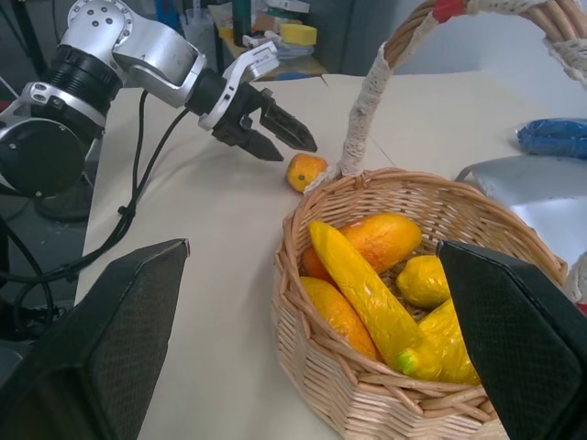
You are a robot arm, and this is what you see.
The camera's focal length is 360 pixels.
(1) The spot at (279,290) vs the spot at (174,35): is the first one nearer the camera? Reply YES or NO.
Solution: YES.
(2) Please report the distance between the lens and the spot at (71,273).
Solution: 32.4 centimetres.
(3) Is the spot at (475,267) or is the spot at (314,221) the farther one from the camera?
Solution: The spot at (314,221).
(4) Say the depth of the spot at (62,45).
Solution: 30.0 centimetres.
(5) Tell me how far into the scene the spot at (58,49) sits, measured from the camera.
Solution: 30.1 centimetres.
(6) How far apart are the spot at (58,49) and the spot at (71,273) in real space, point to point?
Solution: 19.3 centimetres.
